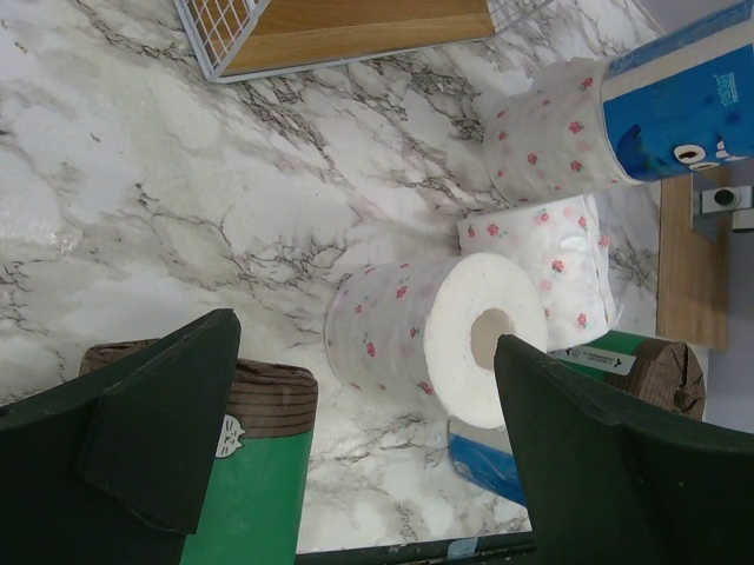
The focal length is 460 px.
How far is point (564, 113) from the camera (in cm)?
38.0
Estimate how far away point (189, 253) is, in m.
0.290
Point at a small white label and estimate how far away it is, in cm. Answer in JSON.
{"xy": [619, 364], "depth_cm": 41.2}
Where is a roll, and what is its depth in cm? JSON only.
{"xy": [412, 328], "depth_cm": 26.2}
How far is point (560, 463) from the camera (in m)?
0.094
